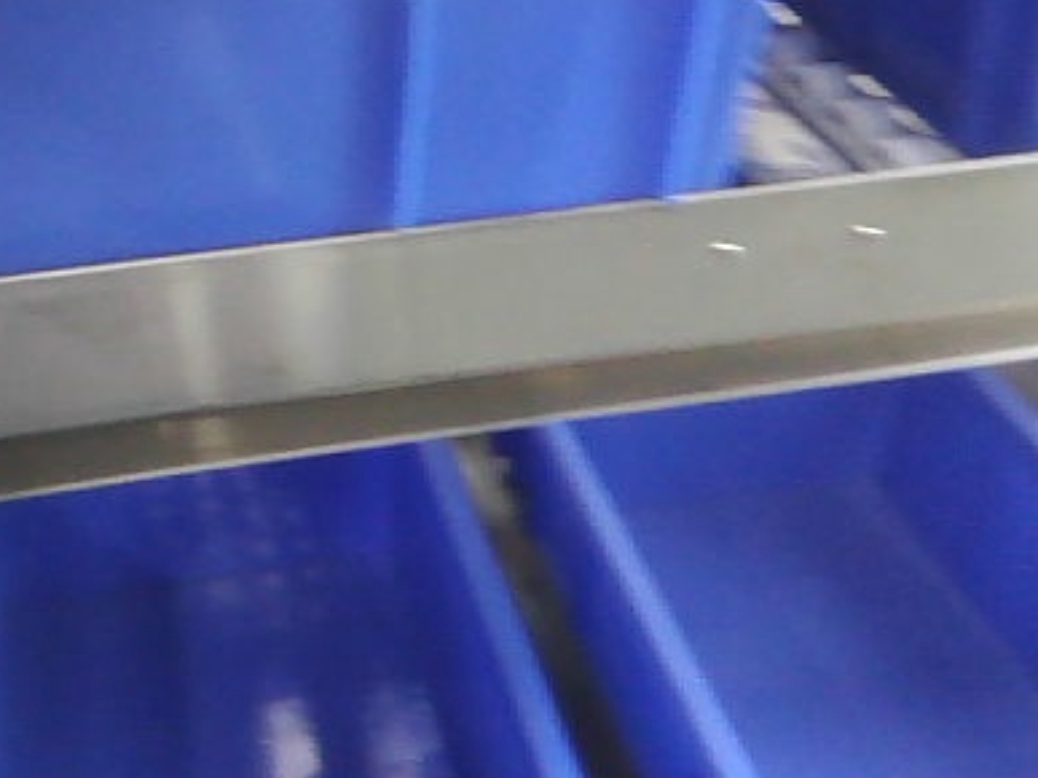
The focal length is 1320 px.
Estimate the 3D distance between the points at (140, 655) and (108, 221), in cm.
63.3
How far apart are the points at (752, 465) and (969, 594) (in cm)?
18.5
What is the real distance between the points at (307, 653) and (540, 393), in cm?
52.0
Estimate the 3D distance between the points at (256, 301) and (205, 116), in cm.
7.6
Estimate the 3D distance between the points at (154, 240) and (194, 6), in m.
0.087
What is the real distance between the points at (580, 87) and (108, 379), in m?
0.194
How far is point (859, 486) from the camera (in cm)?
113.0
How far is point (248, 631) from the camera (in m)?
1.004
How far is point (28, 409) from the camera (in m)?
0.467
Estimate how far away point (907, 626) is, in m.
0.992
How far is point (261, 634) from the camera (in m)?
1.003
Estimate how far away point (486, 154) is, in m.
0.456
